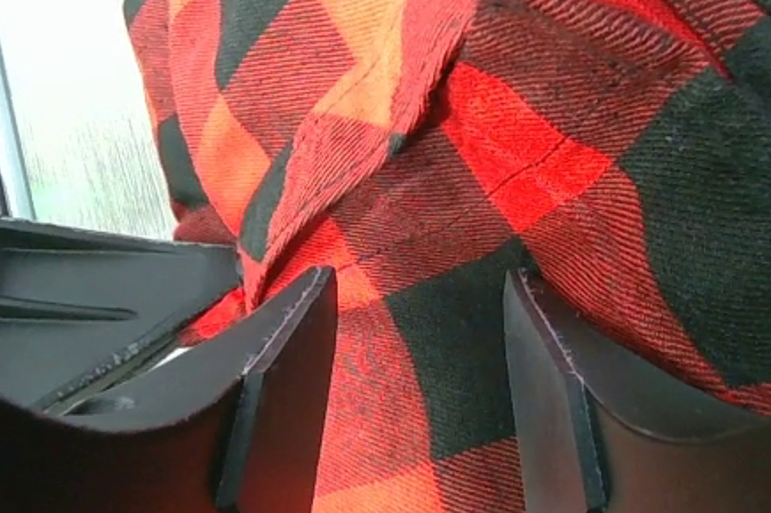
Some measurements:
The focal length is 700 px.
finger-to-plaid cloth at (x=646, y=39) gap - 7.5 centimetres
